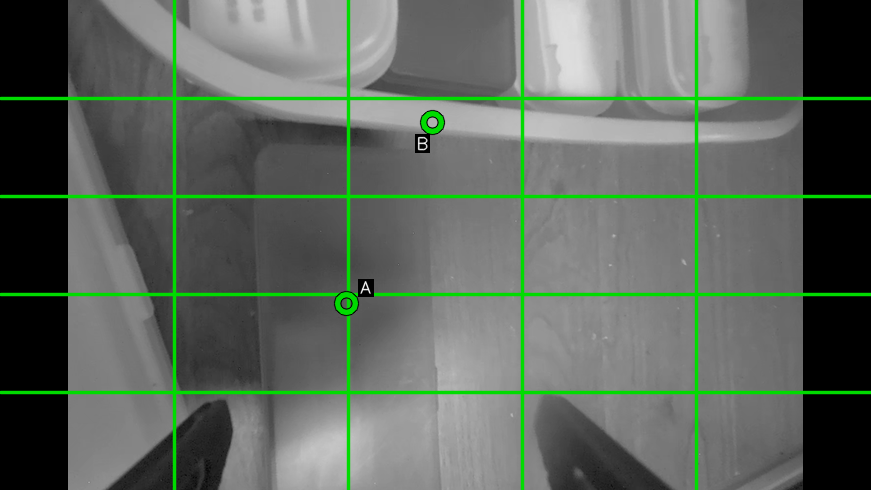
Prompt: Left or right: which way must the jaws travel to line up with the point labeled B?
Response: Right.

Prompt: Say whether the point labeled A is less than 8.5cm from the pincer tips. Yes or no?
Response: Yes.

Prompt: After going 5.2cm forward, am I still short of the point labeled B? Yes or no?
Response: No.

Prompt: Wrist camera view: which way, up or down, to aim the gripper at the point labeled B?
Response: Up.

